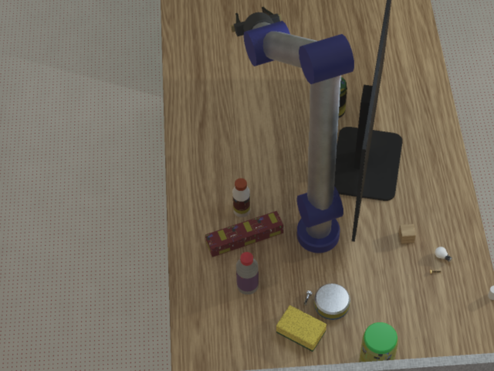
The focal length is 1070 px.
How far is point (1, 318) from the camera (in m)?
3.633
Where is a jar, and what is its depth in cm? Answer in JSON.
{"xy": [378, 343], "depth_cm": 237.0}
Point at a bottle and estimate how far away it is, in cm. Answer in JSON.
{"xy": [241, 198], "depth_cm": 266.1}
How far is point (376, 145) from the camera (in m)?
2.841
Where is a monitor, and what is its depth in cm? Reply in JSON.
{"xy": [380, 147], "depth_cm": 283.8}
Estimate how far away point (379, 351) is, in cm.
236.1
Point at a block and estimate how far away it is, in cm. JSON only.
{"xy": [407, 233], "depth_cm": 265.0}
